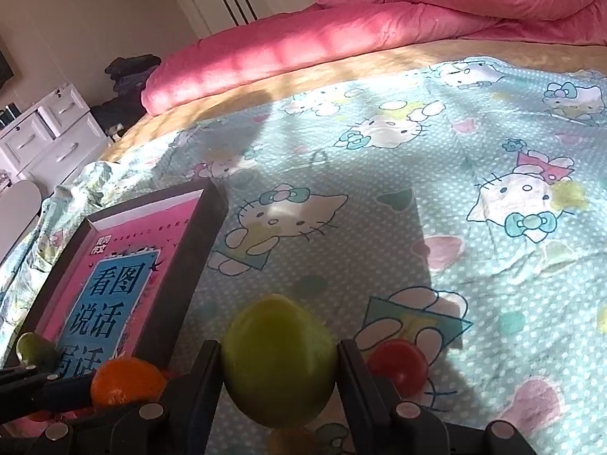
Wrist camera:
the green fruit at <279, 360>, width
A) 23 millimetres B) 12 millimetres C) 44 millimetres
C)
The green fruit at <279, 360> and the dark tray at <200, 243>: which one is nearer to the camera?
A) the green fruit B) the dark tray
A)
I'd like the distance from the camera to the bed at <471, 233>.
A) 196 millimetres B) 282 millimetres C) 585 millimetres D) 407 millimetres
A)
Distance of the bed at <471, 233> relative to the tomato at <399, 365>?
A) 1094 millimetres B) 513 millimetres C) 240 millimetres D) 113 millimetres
D)
